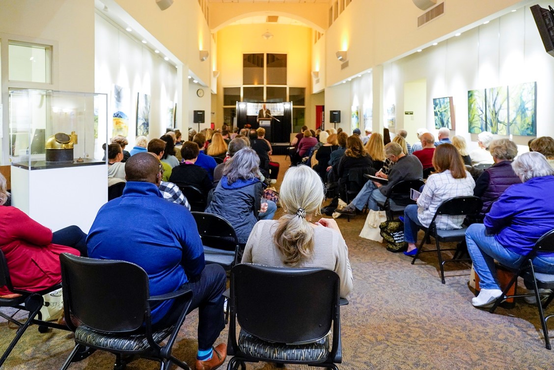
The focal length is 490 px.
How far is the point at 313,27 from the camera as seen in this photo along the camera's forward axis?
2002cm

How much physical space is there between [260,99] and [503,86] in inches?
698

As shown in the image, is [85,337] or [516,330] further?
[516,330]

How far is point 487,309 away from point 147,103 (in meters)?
9.44

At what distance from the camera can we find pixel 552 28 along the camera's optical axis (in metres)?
5.20

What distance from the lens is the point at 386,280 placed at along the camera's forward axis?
4.60 m

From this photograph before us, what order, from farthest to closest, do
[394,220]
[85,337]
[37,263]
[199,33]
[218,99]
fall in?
[218,99] → [199,33] → [394,220] → [37,263] → [85,337]

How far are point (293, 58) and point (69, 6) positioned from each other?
18791 mm

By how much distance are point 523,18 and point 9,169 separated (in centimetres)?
676

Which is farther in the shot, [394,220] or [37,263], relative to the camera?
[394,220]

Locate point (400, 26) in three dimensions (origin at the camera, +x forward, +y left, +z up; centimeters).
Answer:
(1059, -266, 342)

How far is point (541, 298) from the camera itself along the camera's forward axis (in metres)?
3.92

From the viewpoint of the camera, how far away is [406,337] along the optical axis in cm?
336

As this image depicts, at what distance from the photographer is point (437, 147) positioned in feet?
15.9

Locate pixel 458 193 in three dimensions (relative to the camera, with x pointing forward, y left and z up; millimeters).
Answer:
(4668, -1723, -84)

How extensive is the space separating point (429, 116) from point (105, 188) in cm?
785

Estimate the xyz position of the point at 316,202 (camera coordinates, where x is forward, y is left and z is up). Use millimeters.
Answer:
(2375, -191, -85)

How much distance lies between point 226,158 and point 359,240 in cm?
207

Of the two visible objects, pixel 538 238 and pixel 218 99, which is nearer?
pixel 538 238

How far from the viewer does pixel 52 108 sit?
454 centimetres

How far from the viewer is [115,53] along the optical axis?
9.05m

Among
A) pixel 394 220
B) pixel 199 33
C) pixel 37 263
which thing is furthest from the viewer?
pixel 199 33

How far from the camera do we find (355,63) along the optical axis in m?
14.7
